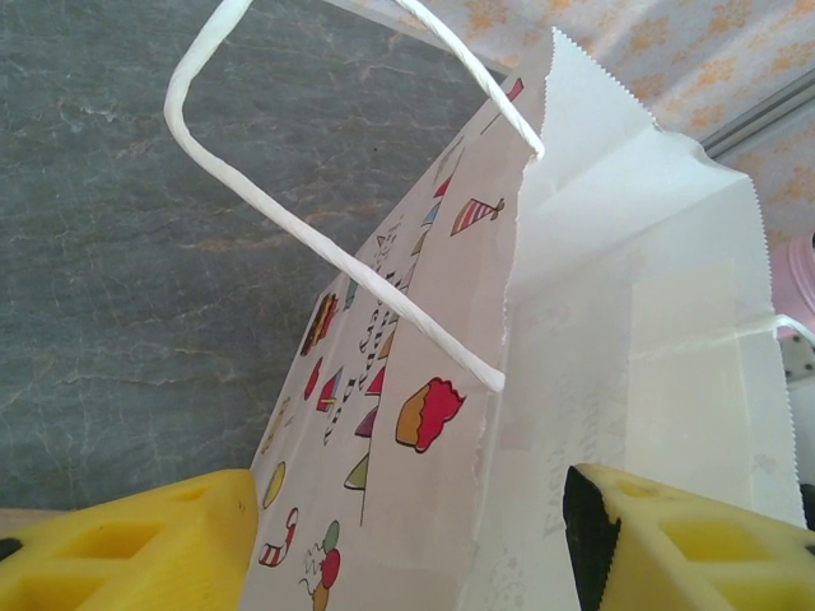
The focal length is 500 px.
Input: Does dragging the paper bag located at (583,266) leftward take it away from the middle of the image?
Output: no
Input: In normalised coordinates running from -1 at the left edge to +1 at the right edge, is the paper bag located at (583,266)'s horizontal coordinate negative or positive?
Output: positive
